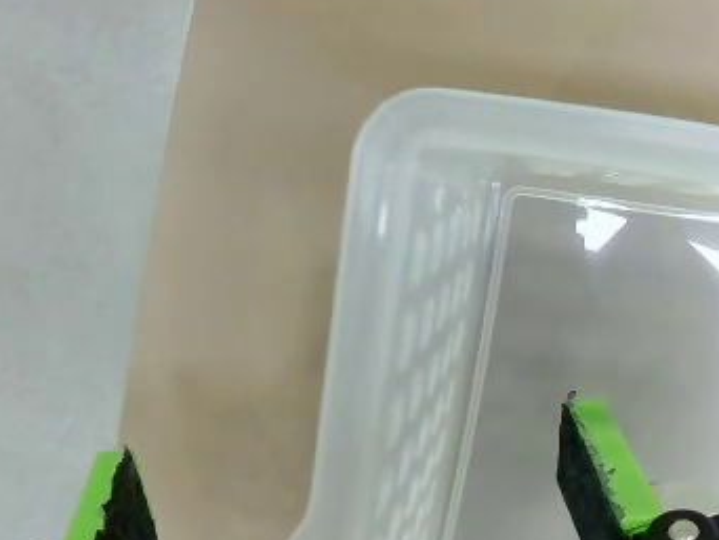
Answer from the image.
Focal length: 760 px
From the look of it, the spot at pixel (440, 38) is 16.7cm from the camera.
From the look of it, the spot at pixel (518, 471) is 18.2cm from the camera.
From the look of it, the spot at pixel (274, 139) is 17.6cm from the camera.
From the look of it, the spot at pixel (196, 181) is 18.0cm from the camera.
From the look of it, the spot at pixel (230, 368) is 18.5cm from the camera.
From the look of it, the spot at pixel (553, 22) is 16.4cm from the camera.
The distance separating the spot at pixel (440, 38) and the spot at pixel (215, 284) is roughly 7.9cm.
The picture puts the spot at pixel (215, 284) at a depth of 18.2cm.
